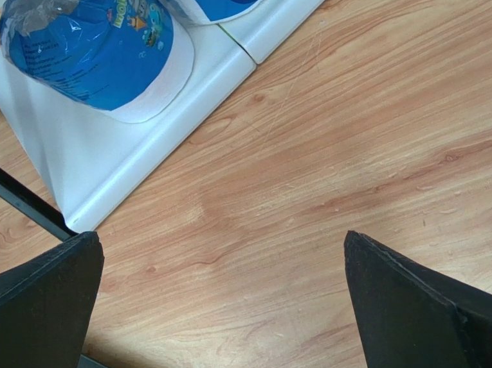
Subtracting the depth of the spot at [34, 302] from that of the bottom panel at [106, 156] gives 11 inches.
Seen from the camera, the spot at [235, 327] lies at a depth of 13 inches.
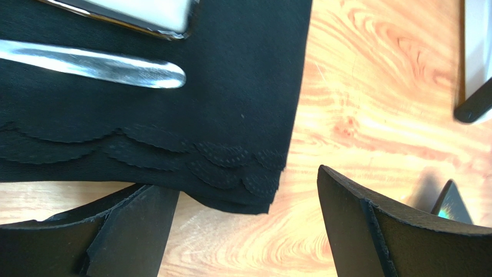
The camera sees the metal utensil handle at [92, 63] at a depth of 5 inches.
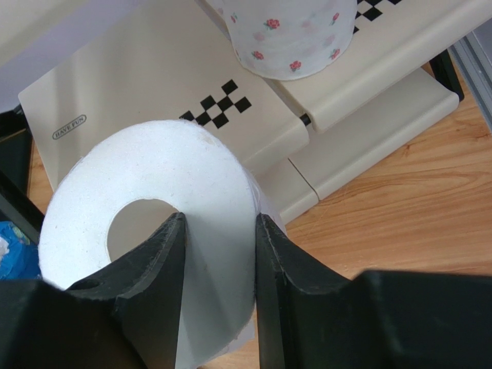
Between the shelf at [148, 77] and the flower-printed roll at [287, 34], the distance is 6 inches.
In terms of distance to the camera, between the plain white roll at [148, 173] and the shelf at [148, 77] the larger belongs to the shelf.
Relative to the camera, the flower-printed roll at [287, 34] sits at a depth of 10 inches.
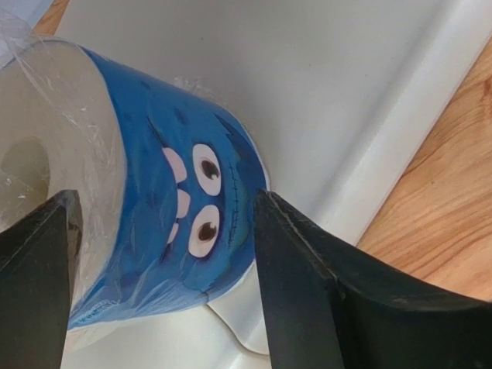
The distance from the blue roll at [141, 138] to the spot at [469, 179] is 6 inches.
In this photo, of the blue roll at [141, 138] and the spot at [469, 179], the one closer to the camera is the blue roll at [141, 138].
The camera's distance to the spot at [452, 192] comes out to 9 inches.
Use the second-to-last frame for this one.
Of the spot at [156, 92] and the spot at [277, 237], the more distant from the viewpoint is the spot at [156, 92].
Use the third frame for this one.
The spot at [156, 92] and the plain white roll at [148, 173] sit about 8 inches from each other.
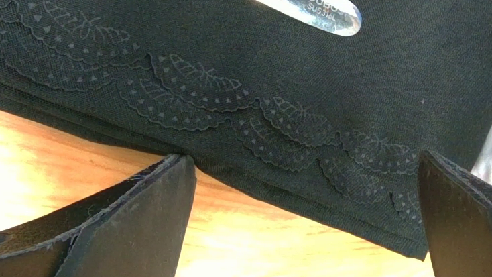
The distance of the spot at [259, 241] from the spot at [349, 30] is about 4 inches.
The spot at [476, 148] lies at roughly 7 inches from the camera.
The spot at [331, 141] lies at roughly 7 inches from the camera.
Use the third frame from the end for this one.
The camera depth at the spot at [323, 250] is 18 inches.
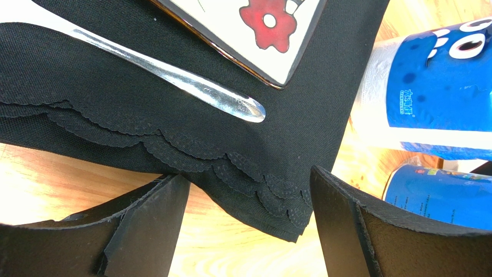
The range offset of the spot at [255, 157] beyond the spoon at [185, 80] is 1 inch.
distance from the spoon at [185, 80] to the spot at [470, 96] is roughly 7 inches
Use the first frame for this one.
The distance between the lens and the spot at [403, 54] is 13 inches.
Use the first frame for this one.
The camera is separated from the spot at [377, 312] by 5 inches.
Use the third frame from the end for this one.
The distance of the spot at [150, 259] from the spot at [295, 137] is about 4 inches.
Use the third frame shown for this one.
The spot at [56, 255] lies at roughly 6 inches from the camera.
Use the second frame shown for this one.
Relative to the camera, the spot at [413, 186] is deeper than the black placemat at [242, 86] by 5 inches.
